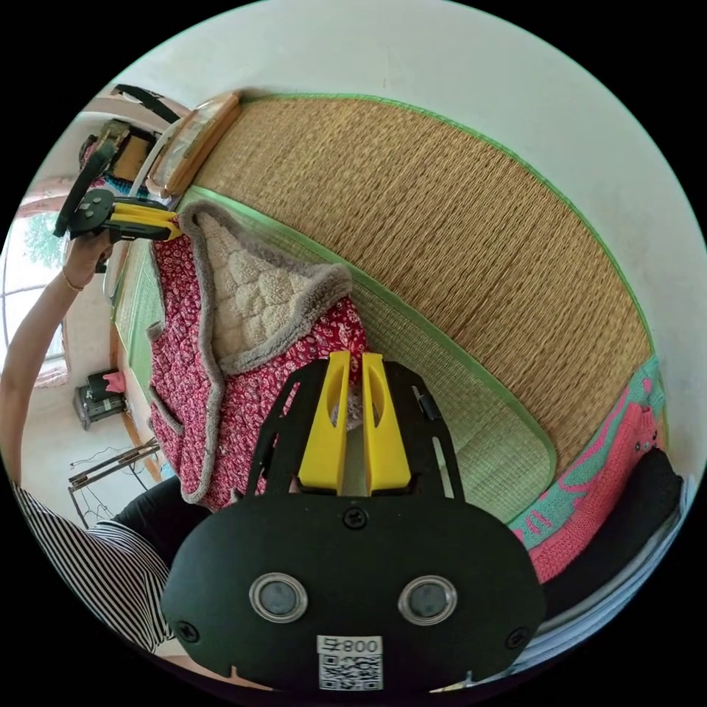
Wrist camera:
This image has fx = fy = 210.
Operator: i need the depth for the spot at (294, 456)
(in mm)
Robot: Around 65 mm
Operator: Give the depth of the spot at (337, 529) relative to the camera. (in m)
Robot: Around 0.042 m
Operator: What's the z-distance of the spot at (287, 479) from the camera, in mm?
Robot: Around 58 mm
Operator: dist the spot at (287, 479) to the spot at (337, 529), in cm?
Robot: Around 2.4 cm
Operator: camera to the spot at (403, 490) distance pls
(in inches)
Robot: Around 2.3 in
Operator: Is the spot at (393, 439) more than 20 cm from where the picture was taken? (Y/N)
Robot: N
